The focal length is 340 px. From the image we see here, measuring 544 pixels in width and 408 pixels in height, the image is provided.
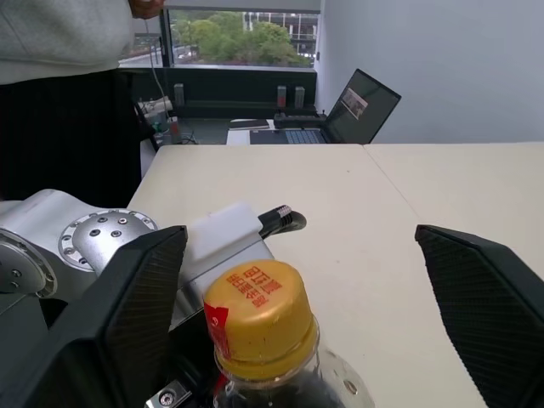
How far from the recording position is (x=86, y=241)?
17.6cm

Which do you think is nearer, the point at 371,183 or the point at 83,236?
the point at 83,236

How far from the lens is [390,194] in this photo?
0.495m

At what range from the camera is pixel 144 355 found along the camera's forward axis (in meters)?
0.070

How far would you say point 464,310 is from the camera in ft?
0.261

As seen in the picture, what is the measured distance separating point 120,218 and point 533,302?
0.614 feet

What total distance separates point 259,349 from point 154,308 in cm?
2.7

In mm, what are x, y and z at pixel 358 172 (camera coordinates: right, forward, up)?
(151, 555, 50)

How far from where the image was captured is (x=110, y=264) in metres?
0.073

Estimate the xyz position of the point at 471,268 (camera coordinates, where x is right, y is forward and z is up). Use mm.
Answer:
(48, 77, -15)

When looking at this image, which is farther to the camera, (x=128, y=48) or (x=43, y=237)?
(x=128, y=48)

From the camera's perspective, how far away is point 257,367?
8.3 centimetres

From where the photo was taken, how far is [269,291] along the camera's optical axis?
8.8cm

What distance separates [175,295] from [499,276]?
7.7 centimetres

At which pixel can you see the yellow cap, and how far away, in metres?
(259, 317), 0.081 metres

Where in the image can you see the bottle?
[280,373]

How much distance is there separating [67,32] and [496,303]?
0.546 meters

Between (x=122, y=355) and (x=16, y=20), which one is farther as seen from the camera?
(x=16, y=20)

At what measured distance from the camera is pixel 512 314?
6.5 cm
